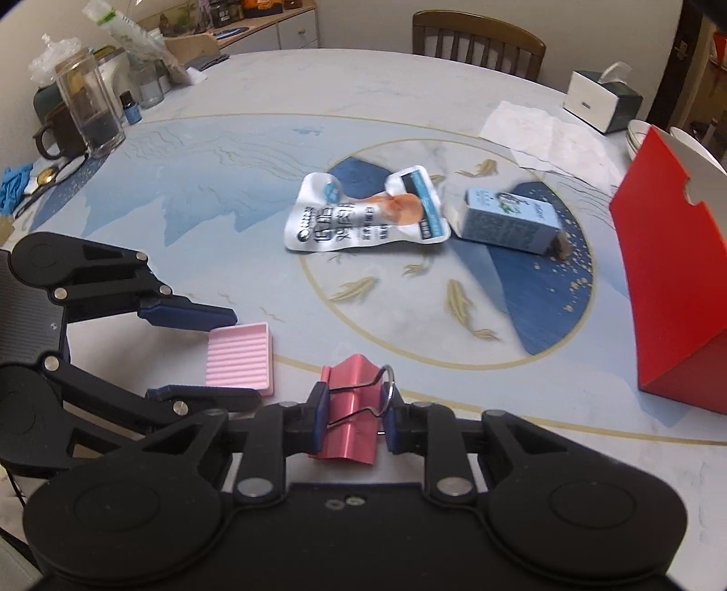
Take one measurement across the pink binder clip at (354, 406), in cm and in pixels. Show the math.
Physical size ≈ 4.7 cm
Endpoints: (348, 459), (360, 354)
Apparent size = sqrt((360 - 348)^2 + (459 - 354)^2) = 106 px
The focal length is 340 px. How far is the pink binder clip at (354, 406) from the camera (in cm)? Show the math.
Depth = focal length * physical size / apparent size = 340 * 4.7 / 106 = 15.1 cm
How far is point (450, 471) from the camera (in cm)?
6.2
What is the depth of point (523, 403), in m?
0.177
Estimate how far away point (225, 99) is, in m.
0.406
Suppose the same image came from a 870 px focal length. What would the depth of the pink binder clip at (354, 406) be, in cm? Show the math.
Depth = focal length * physical size / apparent size = 870 * 4.7 / 106 = 38.6 cm
